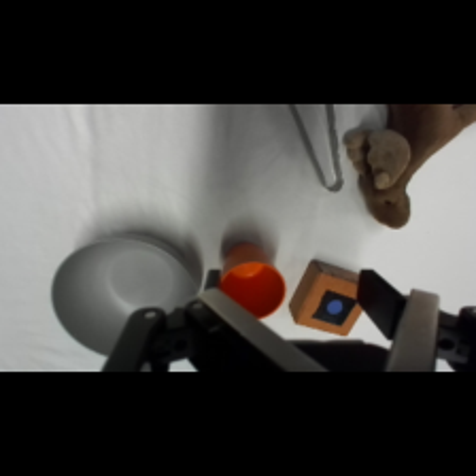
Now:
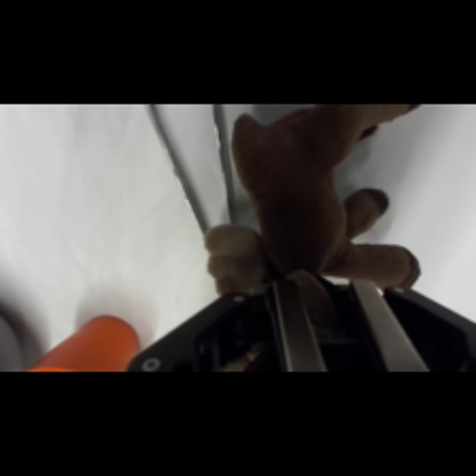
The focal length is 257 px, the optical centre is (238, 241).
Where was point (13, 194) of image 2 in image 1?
[180, 161]
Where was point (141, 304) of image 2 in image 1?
[267, 230]
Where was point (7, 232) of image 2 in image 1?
[175, 190]
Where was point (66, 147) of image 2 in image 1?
[218, 122]
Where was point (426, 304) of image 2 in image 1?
on the gripper
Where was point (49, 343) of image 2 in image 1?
[202, 268]
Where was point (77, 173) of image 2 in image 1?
[225, 139]
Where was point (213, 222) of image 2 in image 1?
[318, 161]
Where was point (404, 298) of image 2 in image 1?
on the gripper
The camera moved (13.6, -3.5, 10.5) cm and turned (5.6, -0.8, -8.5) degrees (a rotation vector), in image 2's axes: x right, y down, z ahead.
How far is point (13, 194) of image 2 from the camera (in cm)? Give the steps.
In image 1: (180, 161)
Lens distortion: small
Corrected for the turn = (180, 161) rotated by (-5.6, 0.8, 8.5) degrees = (195, 181)
Parallax in x = 195 - 13 = 182 px
Pixels from centre = 195 - 238 = -43 px
Depth = (focal length × move right - pixels from centre × move ahead) / parallax = (257 × 13.6 - (-43) × 10.5) / 182 = (3495.2 - (-451.5)) / 182 = 3946.7 / 182 = 21.7 cm
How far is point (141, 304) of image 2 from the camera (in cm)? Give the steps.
In image 1: (267, 230)
Lens distortion: small
Corrected for the turn = (267, 230) rotated by (-5.6, 0.8, 8.5) degrees = (270, 260)
Parallax in x = 270 - 141 = 129 px
Pixels from centre = 270 - 238 = 32 px
Depth = (focal length × move right - pixels from centre × move ahead) / parallax = (257 × 13.6 - 32 × 10.5) / 129 = (3495.2 - 336) / 129 = 3159.2 / 129 = 24.5 cm
